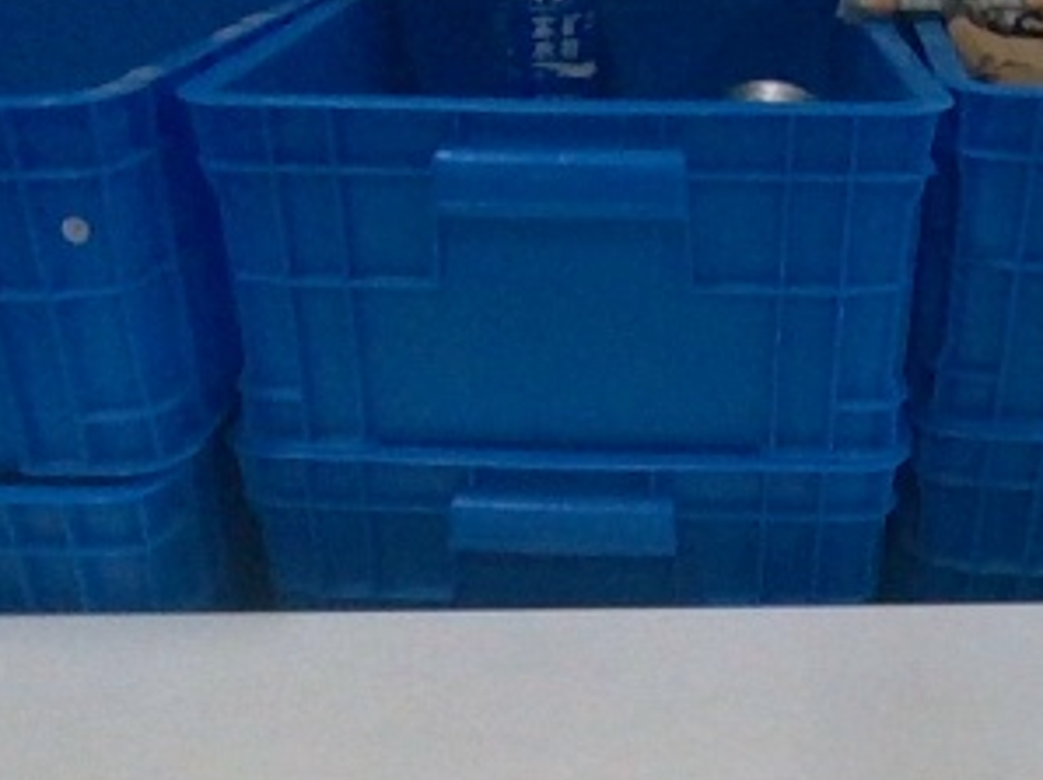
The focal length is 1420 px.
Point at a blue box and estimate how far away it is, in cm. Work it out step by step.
Location: (645, 271)
Edges: (222, 213), (918, 213)
Span in pixels = 918 - 222 = 696 px
True span ~ 29.2 cm
Distance = focal length * true span / span in pixels = 1420 * 29.2 / 696 = 59.6 cm
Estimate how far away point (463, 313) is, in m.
0.613
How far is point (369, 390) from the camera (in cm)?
63.5
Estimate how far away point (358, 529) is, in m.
0.671
